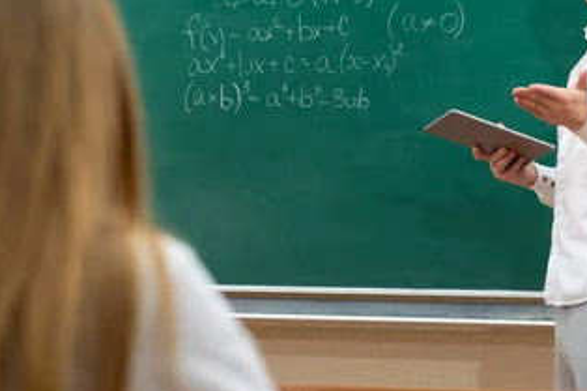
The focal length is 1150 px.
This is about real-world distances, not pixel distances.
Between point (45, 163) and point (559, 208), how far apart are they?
1.87 metres

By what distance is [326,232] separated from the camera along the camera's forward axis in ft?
10.9

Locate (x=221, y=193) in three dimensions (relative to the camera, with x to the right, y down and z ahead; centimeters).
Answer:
(-21, -1, 343)

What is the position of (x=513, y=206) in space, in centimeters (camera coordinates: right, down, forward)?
(61, 3, 319)

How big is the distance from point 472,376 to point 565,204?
90cm

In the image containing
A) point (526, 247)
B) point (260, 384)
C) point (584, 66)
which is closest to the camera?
point (260, 384)

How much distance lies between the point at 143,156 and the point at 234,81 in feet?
8.45

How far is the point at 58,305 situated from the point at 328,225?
256cm

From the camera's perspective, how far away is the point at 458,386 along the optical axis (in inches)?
128

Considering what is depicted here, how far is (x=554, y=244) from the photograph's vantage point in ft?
8.22

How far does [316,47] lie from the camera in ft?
11.2

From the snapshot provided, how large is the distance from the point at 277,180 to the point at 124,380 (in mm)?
2600

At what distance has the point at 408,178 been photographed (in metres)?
3.27

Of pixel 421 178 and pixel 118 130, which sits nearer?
pixel 118 130

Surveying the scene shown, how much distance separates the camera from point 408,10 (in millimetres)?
3335

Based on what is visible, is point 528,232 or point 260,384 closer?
point 260,384

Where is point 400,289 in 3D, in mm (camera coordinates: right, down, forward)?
(301, 262, 3229)

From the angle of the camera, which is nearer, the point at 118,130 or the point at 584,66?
the point at 118,130

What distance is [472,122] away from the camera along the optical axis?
236 centimetres

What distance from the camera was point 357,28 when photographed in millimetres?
3372

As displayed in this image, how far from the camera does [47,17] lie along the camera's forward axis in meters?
0.86

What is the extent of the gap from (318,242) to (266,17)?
70 cm

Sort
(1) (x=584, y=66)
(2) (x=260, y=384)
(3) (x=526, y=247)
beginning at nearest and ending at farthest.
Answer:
(2) (x=260, y=384)
(1) (x=584, y=66)
(3) (x=526, y=247)
